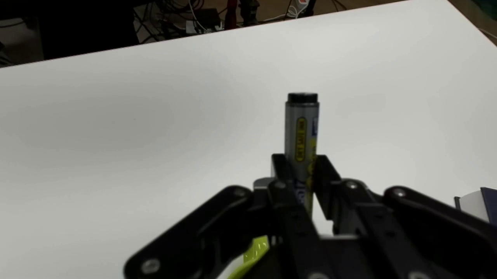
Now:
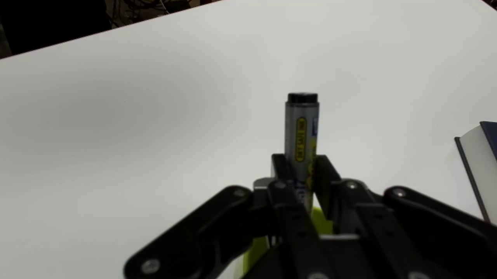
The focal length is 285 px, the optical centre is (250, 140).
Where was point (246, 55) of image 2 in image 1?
[260, 85]
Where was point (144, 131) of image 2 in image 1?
[151, 149]
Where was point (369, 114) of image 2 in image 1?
[371, 161]
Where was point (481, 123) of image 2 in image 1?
[482, 188]
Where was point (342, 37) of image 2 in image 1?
[357, 78]
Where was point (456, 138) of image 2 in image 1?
[455, 198]
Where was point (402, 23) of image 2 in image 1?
[419, 71]
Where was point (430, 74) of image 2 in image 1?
[439, 128]
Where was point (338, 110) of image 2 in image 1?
[341, 152]
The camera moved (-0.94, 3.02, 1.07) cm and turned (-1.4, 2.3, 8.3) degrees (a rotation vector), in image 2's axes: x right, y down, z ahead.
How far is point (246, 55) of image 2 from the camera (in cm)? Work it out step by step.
Match in image 1: (260, 85)
Lens distortion: small
Corrected for the turn = (260, 85) rotated by (1.4, -2.3, -8.3) degrees = (240, 78)
Shift in y = 78 - 55 = 23 px
Pixels from centre = 78 - 140 = -62 px
Depth = (focal length * move down - pixels from centre * move ahead) / shift = (285 * 3.02 - (-62) * 1.07) / 23 = (860.7 - (-66.34)) / 23 = 927.04 / 23 = 40.3 cm
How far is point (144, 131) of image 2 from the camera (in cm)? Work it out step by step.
Match in image 1: (151, 149)
Lens distortion: small
Corrected for the turn = (151, 149) rotated by (1.4, -2.3, -8.3) degrees = (140, 157)
Shift in y = 157 - 131 = 26 px
Pixels from centre = 157 - 140 = 17 px
Depth = (focal length * move down - pixels from centre * move ahead) / shift = (285 * 3.02 - 17 * 1.07) / 26 = (860.7 - 18.19) / 26 = 842.51 / 26 = 32.4 cm
